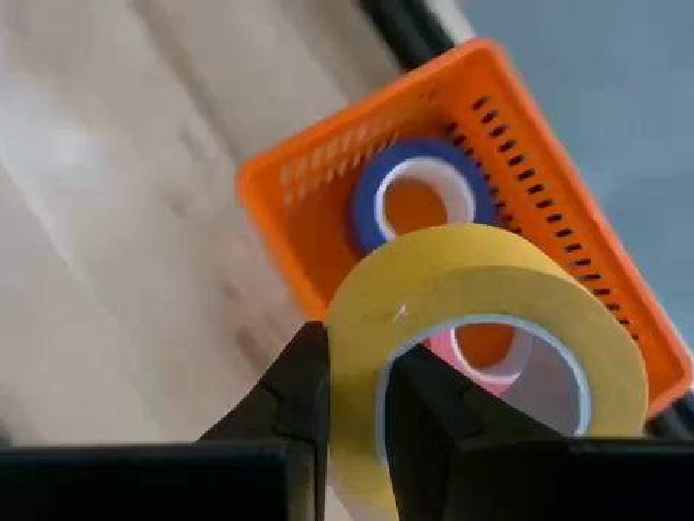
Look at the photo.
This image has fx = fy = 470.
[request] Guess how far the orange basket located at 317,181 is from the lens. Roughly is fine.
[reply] 8 inches
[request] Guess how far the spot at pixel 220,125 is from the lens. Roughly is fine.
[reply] 9 inches
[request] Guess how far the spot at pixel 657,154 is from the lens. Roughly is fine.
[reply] 25 inches
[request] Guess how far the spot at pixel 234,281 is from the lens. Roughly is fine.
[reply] 8 inches
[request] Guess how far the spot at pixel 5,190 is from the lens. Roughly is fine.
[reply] 8 inches
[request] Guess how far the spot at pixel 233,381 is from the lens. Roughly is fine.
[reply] 8 inches
